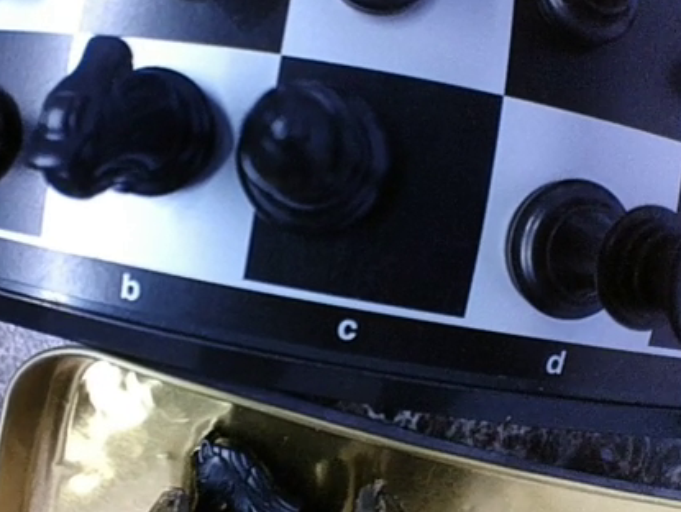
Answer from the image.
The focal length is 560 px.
depth to the point at [524, 17]	73mm.
Euclidean the point at [283, 207]–the point at [540, 109]	39mm.
the point at [114, 379] depth value	94mm.
the point at [660, 140] depth estimate	76mm.
the point at [660, 176] depth estimate	76mm.
measured distance the point at [205, 40] to the point at [660, 140]	69mm.
